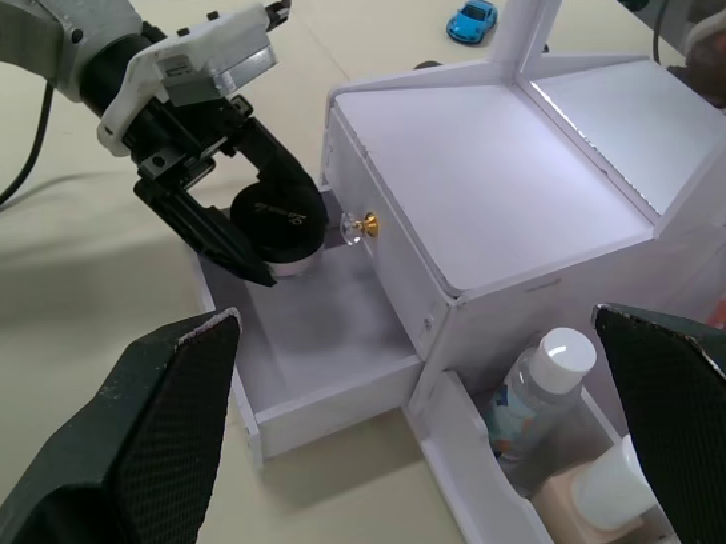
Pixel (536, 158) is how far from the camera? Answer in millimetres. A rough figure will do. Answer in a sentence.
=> The depth is 288 mm.
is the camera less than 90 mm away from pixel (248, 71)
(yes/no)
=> No.
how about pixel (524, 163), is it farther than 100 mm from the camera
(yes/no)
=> Yes.
